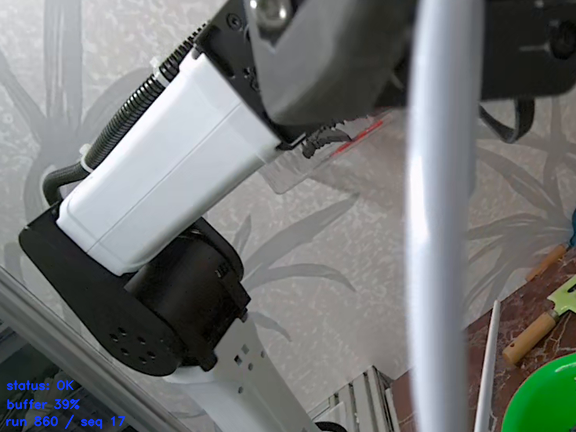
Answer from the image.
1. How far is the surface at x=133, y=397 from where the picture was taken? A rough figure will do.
87 centimeters
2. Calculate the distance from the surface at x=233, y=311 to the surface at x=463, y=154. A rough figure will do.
40 centimeters
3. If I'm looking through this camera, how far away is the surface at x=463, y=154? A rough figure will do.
6 centimeters
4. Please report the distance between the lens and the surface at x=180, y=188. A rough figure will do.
31 centimeters
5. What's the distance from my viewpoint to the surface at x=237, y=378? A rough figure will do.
45 centimeters
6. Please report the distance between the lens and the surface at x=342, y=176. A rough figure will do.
78 centimeters
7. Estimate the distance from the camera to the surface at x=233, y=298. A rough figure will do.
44 centimeters
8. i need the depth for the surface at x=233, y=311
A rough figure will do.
44 centimeters
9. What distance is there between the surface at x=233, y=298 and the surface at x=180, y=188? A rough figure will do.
15 centimeters
